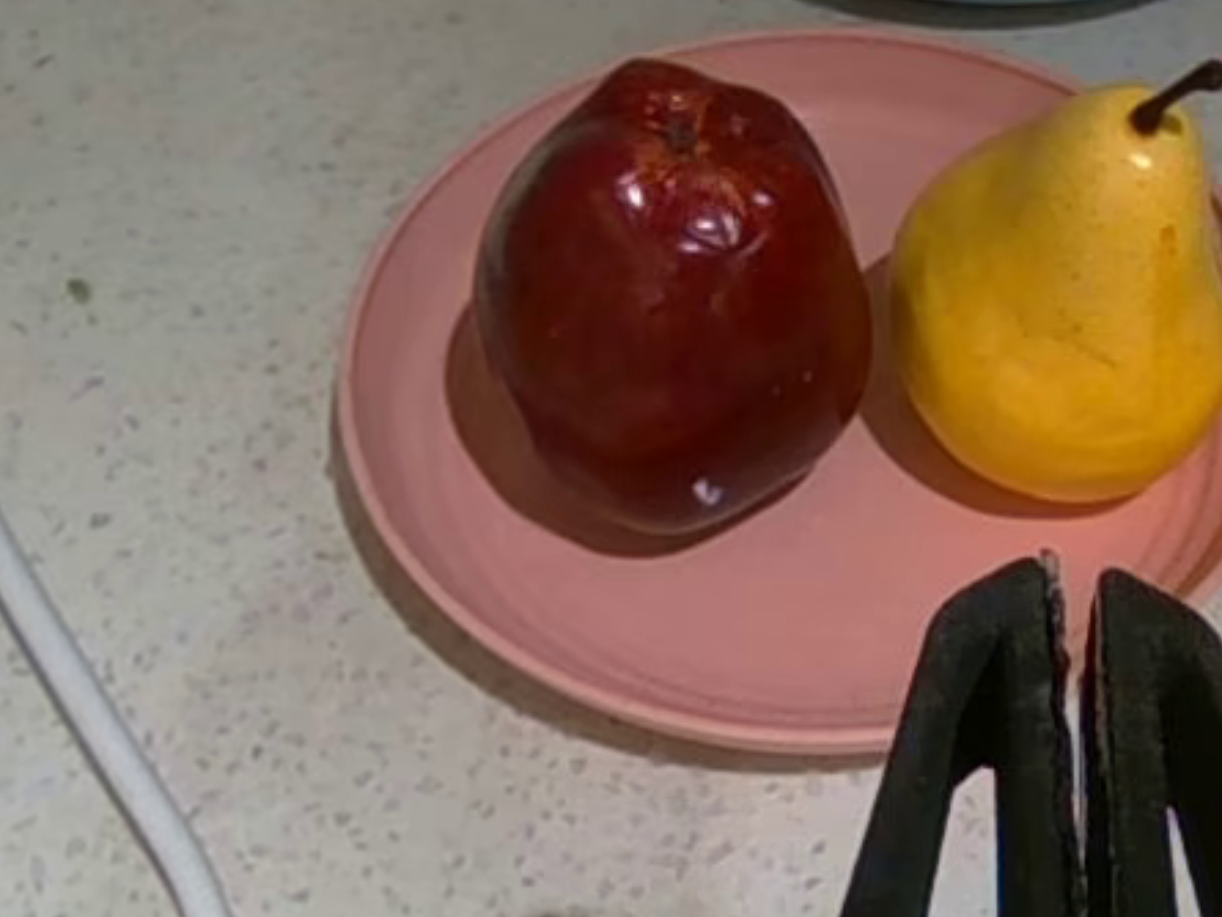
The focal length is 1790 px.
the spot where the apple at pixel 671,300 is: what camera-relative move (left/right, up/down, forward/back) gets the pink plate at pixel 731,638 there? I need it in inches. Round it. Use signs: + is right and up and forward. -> (0, 2, -1)
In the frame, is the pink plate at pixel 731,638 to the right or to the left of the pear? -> left
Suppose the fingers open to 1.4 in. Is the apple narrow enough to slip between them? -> No
